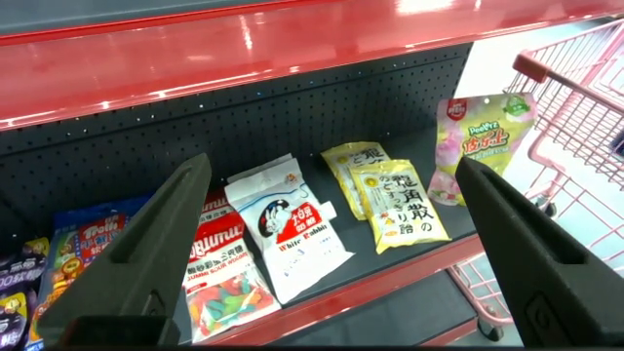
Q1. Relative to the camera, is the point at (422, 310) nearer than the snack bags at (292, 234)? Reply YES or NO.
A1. NO

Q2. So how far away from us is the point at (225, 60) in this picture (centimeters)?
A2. 17.5 centimeters

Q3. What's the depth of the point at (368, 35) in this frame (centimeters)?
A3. 19.6 centimeters

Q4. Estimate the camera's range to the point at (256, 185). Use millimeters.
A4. 567 millimeters

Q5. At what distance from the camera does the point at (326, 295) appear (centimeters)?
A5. 49.8 centimeters

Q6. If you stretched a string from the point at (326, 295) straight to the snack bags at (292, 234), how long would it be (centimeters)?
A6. 10.9 centimeters

